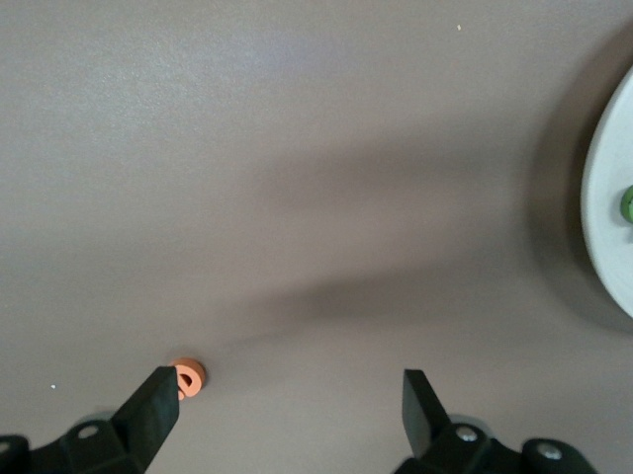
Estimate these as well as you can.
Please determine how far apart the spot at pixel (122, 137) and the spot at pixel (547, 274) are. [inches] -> 10.2 inches or so.
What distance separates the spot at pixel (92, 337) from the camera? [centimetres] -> 24.2 centimetres or so.
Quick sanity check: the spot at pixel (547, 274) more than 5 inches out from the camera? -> yep
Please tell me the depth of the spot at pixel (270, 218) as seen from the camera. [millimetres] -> Depth: 221 millimetres.
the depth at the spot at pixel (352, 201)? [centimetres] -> 21.9 centimetres from the camera.
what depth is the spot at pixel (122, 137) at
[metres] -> Roughly 0.208 metres from the viewpoint.
